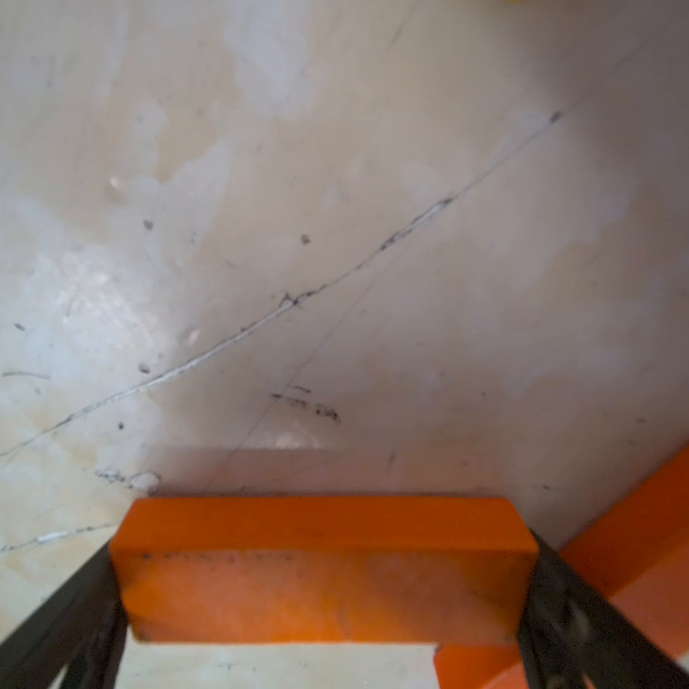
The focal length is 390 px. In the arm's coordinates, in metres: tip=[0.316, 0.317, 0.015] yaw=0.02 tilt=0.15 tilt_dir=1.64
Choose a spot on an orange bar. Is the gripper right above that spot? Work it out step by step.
Orange bar: at (324, 573)
Going straight down, the gripper lands at: (305, 561)
Offset right in the image ≈ 0.003 m
Offset up in the image ≈ 0.009 m (measured in the arm's xy plane; from this camera angle, the point appears below the landing spot)
Image right, in the arm's axes = (cos(yaw), sin(yaw)) = (cos(0.02), sin(0.02)) = (1.000, 0.020)
Image up, in the arm's axes = (-sin(yaw), cos(yaw)) = (-0.020, 1.000)
Move = offset right * image right + offset up * image up = 0.003 * (1.000, 0.020) + 0.009 * (-0.020, 1.000) = (0.003, 0.009) m
Goal = tip + move = (0.316, 0.317) + (0.003, 0.009) = (0.319, 0.326) m
Distance to move = sqrt(0.003^2 + 0.009^2) = 0.009 m
Lined up (within 0.02 m)? 0.009 < 0.02, so yes
